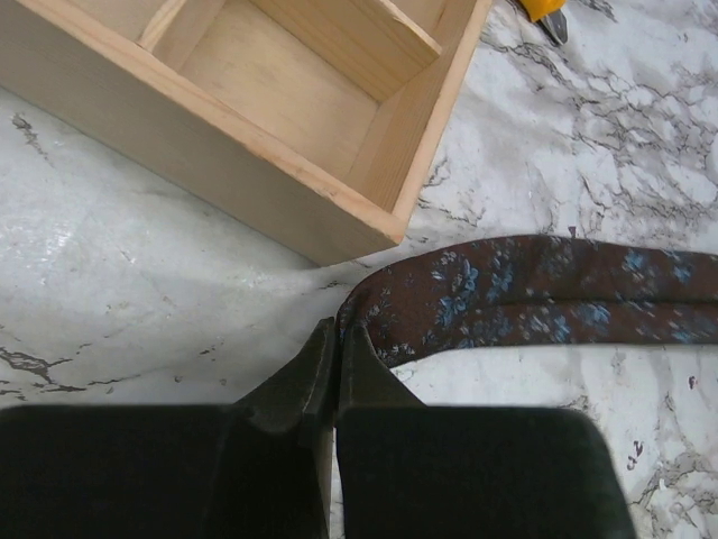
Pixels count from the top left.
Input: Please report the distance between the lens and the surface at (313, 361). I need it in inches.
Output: 4.1 in
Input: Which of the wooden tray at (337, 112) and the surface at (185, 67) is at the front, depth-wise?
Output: the surface at (185, 67)
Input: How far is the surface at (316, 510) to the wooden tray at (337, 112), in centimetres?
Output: 15.1 cm
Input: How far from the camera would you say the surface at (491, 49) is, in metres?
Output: 0.236 m
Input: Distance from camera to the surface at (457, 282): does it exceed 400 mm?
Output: nope
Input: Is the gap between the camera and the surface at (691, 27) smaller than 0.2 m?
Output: nope
